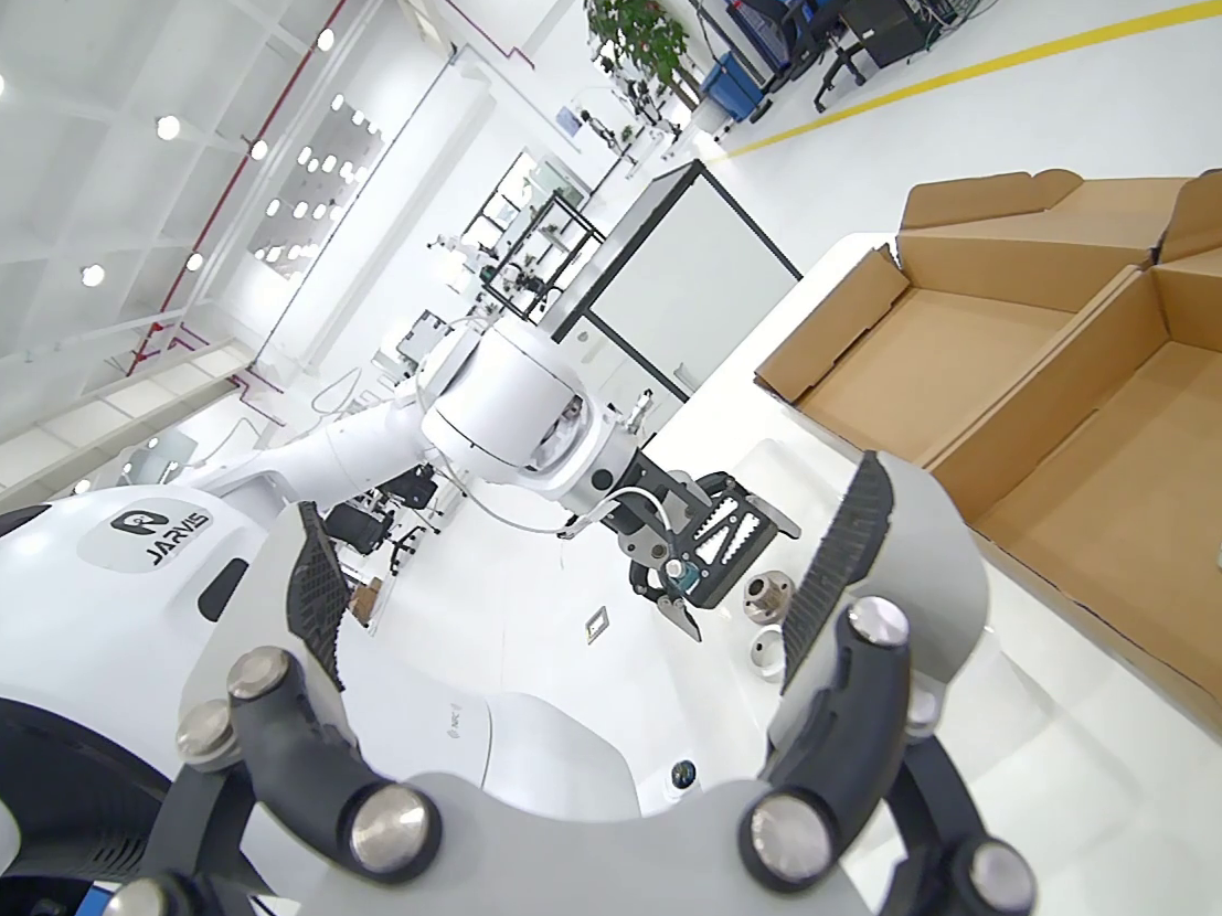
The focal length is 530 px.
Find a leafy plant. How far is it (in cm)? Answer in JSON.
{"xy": [636, 31], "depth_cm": 356.8}
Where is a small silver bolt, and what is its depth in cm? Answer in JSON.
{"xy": [875, 618], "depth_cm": 7.9}
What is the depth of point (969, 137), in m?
1.992
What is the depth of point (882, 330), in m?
0.628
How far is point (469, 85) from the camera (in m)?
5.238
